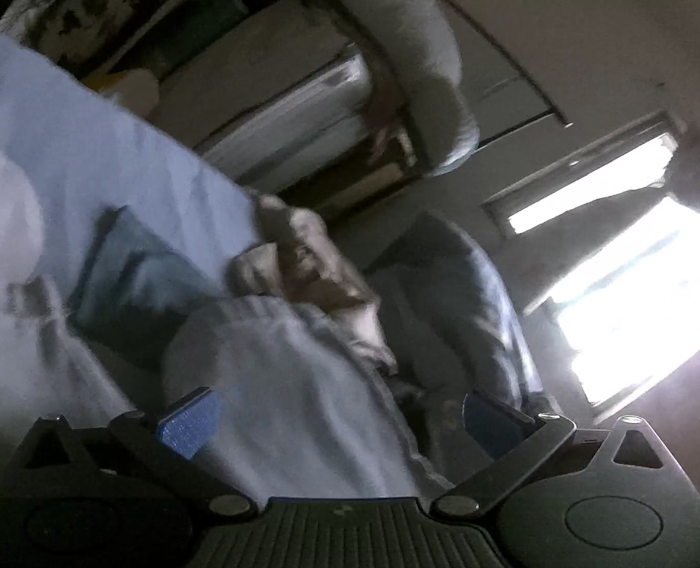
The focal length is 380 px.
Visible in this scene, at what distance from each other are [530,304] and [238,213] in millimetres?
1014

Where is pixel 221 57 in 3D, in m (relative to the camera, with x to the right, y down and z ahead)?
(-0.286, -0.513, 0.718)

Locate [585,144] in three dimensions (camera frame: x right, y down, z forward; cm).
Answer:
(92.1, -56.4, 123.0)

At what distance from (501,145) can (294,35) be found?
0.91 meters

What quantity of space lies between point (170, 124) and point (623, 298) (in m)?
1.60

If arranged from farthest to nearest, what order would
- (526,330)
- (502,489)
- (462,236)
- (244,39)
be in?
1. (526,330)
2. (462,236)
3. (244,39)
4. (502,489)

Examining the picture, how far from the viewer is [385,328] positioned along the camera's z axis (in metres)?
0.72

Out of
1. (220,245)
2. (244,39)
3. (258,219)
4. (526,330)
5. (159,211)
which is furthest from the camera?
(526,330)

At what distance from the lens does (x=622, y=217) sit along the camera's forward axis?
110.3cm

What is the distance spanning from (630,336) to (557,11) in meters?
1.51

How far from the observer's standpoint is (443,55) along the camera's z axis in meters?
0.82

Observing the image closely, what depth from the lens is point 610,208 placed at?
43.80 inches

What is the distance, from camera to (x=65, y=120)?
0.18 metres

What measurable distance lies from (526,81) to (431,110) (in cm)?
63.7

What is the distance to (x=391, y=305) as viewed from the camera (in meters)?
0.75

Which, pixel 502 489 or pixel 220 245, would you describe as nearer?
pixel 502 489

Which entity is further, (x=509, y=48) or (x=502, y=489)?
(x=509, y=48)

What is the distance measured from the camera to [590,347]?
1249mm

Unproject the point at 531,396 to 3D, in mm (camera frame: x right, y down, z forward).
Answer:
(399, 242, 749)

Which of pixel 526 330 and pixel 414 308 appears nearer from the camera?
pixel 414 308

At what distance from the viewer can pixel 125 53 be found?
70.7 cm

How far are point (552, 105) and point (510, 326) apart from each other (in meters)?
0.85

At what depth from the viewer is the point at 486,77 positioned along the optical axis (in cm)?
118.2
